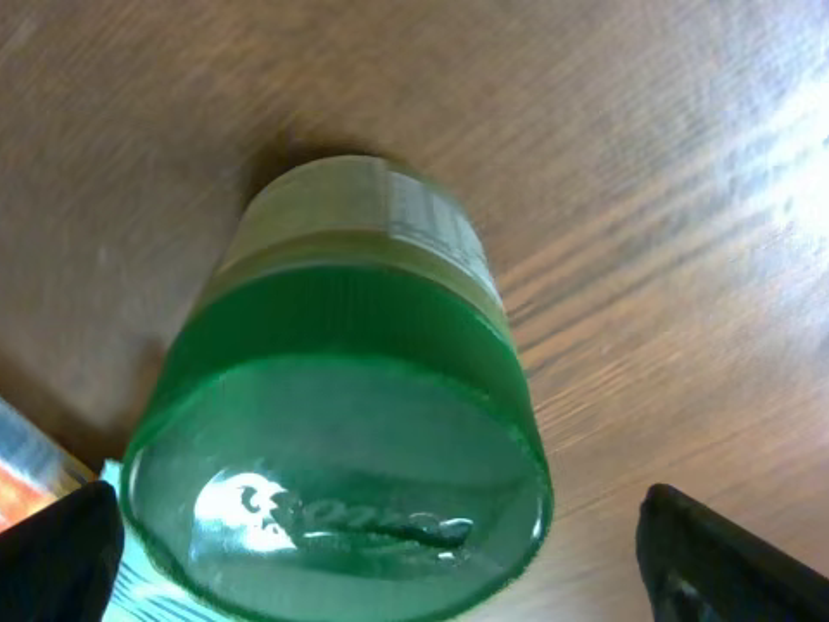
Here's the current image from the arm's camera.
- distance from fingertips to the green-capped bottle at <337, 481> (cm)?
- 1.8cm
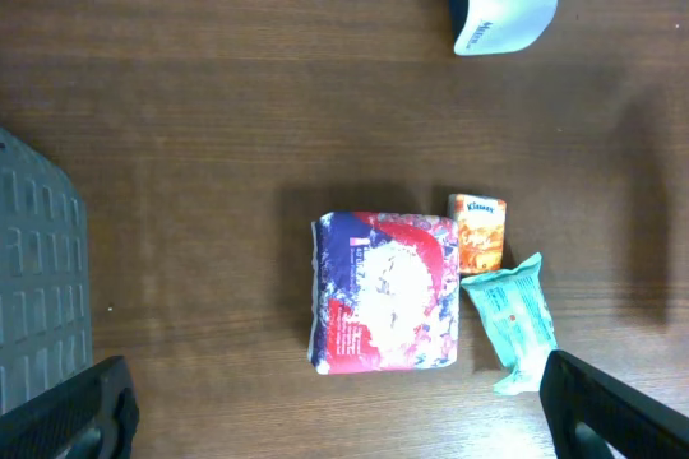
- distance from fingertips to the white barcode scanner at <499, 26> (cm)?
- 40.4cm
